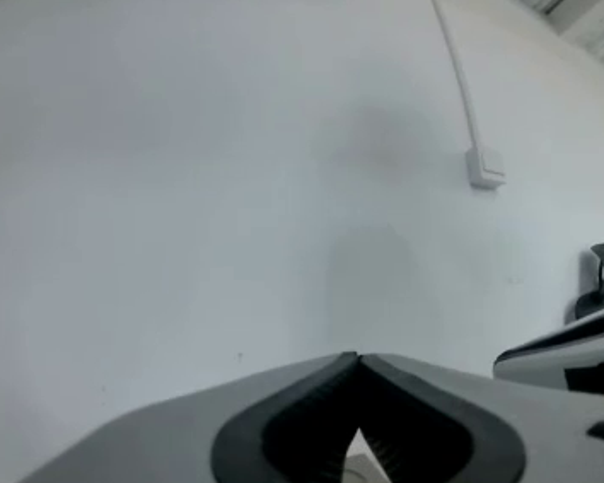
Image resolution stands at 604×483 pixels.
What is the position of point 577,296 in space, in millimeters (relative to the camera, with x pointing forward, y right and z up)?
(477, 778, -169)

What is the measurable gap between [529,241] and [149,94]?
88.7cm

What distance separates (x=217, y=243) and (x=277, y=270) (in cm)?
10.1

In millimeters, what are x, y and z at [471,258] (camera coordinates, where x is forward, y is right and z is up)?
(459, 348, -38)

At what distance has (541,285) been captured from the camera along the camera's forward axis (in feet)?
1.539

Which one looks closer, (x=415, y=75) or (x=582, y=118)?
(x=415, y=75)

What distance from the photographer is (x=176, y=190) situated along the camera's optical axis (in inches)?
15.75

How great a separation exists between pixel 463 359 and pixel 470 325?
0.071 metres

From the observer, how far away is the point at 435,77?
518 millimetres

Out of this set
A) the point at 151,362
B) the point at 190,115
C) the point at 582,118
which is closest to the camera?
the point at 151,362

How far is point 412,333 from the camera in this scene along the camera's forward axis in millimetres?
417

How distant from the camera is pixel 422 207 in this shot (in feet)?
1.515

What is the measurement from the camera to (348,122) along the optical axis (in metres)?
0.465

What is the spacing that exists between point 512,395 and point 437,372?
0.029m

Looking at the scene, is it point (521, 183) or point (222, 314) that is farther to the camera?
point (521, 183)

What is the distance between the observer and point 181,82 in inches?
16.65

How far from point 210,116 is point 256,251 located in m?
0.248

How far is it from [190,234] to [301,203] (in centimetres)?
18.1

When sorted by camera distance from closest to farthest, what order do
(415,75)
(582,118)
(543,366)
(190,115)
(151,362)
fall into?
(543,366)
(151,362)
(190,115)
(415,75)
(582,118)

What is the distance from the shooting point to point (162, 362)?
0.358 m

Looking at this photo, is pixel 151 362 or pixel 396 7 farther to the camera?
pixel 396 7

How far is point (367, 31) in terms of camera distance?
0.508 meters

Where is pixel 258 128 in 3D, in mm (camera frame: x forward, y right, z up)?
(434, -80, 195)
